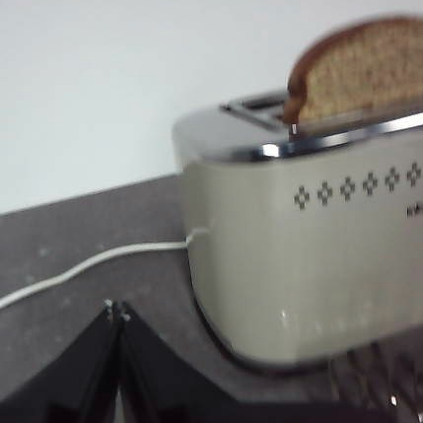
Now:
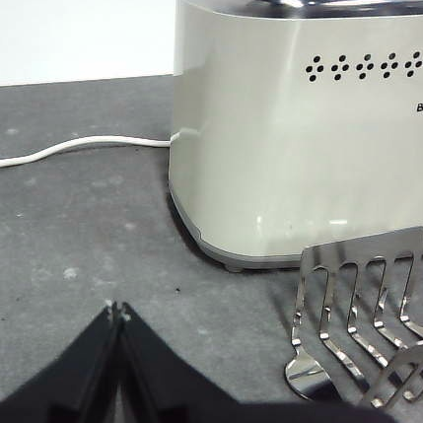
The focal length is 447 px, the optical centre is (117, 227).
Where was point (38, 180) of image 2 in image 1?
[72, 300]
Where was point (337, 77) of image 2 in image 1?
[324, 200]
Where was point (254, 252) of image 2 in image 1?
[286, 356]
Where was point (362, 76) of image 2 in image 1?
[347, 196]
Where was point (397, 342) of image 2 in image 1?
out of view
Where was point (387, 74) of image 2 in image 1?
[369, 190]
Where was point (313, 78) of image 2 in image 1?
[302, 204]
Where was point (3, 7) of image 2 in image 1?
[23, 141]
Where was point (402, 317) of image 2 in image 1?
out of view
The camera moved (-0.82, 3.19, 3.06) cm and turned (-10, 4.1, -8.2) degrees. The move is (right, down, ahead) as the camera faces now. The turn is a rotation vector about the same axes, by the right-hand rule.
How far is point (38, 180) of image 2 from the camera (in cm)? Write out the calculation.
Same point in image 1: (72, 300)
Lens distortion: small
Corrected for the turn = (72, 300) rotated by (10, -4.1, 8.2) degrees = (36, 213)
Shift in y = 213 - 180 = 33 px
Pixels from centre = 213 - 227 = -14 px
Depth = (focal length * move down - pixels from centre * move ahead) / shift = (447 * 3.19 - (-14) * 3.06) / 33 = (1425.93 - (-42.84)) / 33 = 1468.77 / 33 = 44.5 cm
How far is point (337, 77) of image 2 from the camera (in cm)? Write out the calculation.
Same point in image 1: (324, 200)
Lens distortion: small
Corrected for the turn = (324, 200) rotated by (10, -4.1, 8.2) degrees = (297, 150)
Shift in y = 150 - 77 = 73 px
Pixels from centre = 150 - 227 = -77 px
Depth = (focal length * move down - pixels from centre * move ahead) / shift = (447 * 3.19 - (-77) * 3.06) / 73 = (1425.93 - (-235.62)) / 73 = 1661.55 / 73 = 22.8 cm
